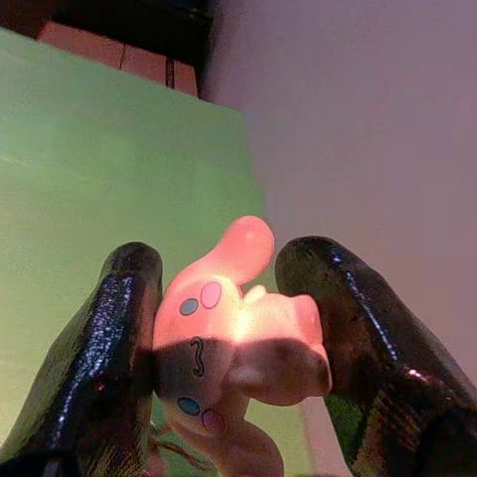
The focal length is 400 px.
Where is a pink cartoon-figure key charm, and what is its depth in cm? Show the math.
Position in the image: (229, 347)
Edge pixels: (173, 428), (311, 298)
Apparent span = sqrt((311 - 173)**2 + (428 - 298)**2) = 190 px
Real span ~ 3.8 cm
Depth = focal length * real span / apparent span = 400 * 3.8 / 190 = 8.0 cm
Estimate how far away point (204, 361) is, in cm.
7.4
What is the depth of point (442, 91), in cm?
22.2
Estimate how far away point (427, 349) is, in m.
0.061
